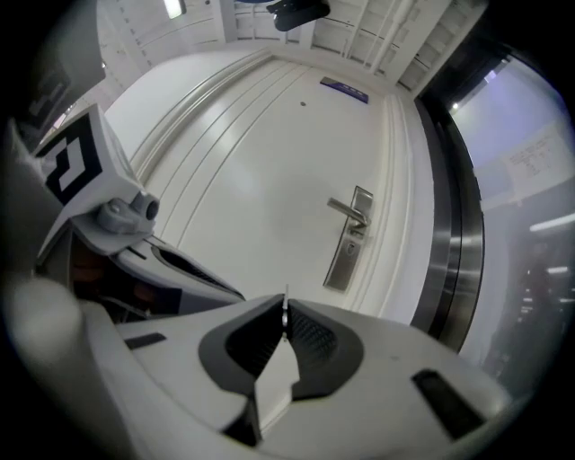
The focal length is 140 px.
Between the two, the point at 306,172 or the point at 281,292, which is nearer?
the point at 281,292

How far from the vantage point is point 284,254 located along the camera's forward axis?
359 mm

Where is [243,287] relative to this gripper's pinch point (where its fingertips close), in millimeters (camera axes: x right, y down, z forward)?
(-112, 104, 230)

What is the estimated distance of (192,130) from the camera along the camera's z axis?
0.39 meters

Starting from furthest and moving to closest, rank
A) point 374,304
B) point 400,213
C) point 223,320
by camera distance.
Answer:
point 400,213 > point 374,304 > point 223,320

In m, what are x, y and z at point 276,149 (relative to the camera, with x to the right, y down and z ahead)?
(-0.037, -0.253, 0.402)

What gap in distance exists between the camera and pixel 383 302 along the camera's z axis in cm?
31.1

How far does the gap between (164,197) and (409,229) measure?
0.80 meters

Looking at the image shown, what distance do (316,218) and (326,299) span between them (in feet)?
0.76

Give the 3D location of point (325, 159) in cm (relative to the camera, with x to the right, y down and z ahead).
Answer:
(12.4, -22.6, 41.1)

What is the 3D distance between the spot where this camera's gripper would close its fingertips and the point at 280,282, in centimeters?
25.8

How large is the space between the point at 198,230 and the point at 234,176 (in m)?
0.19

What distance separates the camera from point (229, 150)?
0.39 metres

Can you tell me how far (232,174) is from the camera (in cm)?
37.8

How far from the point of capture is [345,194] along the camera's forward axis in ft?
1.31

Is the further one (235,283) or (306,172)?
(306,172)

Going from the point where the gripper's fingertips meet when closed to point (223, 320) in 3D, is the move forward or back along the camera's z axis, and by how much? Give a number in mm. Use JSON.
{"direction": "back", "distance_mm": 41}

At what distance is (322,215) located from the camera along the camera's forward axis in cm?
38.3

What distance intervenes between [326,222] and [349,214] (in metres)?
0.08

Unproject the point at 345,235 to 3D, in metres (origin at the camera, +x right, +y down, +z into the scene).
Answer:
(0.164, 0.022, 0.369)

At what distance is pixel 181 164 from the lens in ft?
1.22

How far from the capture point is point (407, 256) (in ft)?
1.15

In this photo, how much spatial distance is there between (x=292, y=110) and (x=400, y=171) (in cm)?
46.5

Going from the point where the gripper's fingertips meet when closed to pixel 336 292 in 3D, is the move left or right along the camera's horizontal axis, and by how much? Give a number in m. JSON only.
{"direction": "right", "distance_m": 0.145}

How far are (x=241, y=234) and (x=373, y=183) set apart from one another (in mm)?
456

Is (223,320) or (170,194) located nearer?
(223,320)

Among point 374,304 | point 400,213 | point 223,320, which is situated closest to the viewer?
point 223,320
